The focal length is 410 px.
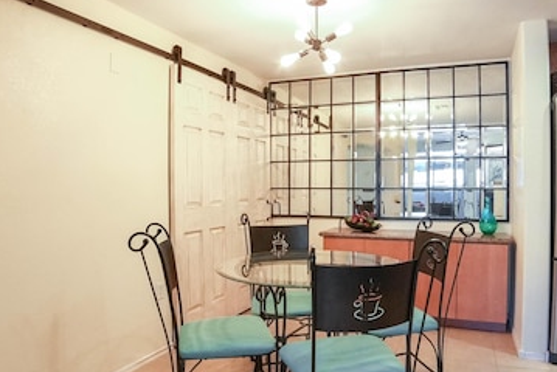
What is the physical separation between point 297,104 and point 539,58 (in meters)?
2.62

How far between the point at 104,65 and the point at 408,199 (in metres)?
3.09

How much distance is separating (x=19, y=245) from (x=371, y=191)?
3183 millimetres

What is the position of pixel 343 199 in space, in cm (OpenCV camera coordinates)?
(86, 17, 518)

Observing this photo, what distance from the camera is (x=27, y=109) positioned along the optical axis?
7.30 feet

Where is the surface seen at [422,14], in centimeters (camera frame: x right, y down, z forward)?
(101, -119, 276)

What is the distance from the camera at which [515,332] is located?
3114 millimetres

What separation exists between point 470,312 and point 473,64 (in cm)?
234

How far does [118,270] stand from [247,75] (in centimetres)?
241

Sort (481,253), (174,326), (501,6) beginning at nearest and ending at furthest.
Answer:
(174,326) → (501,6) → (481,253)

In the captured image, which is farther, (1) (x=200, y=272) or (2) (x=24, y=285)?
(1) (x=200, y=272)

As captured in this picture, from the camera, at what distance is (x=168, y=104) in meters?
3.17

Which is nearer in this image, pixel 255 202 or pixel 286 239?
pixel 286 239

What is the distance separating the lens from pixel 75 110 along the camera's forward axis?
248 cm

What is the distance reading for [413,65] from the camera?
404 centimetres

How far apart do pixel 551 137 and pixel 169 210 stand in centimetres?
286

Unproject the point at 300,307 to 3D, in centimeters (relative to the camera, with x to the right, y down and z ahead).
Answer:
(15, 77, 258)

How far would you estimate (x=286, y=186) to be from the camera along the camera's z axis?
188 inches

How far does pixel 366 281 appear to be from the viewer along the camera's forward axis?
156 centimetres

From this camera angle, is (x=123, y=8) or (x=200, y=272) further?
(x=200, y=272)

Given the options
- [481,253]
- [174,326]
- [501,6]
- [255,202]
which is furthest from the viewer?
[255,202]

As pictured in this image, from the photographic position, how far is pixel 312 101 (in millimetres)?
4843

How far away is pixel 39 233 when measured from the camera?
2.30 metres
